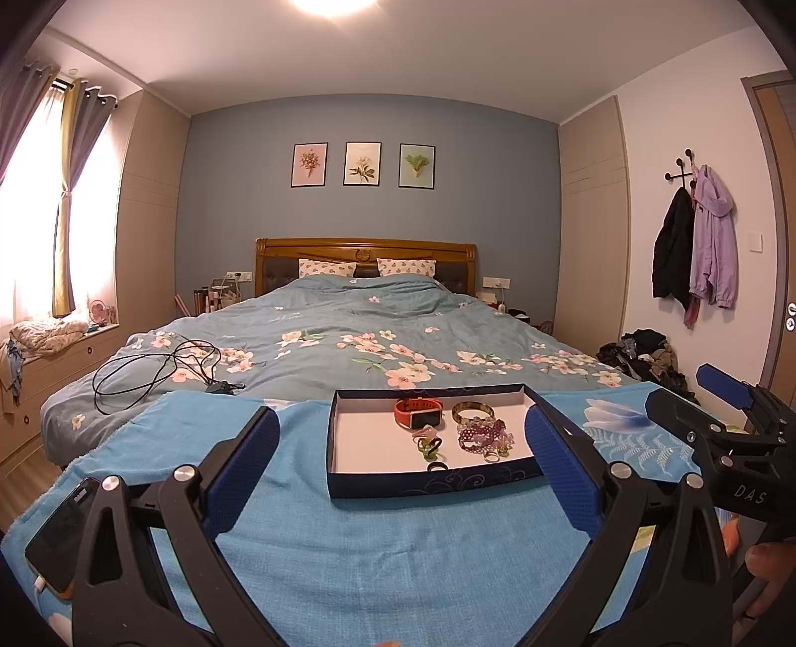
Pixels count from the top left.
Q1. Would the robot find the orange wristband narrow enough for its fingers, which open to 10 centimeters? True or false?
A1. true

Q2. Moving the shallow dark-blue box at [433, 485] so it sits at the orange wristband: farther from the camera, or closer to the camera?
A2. farther

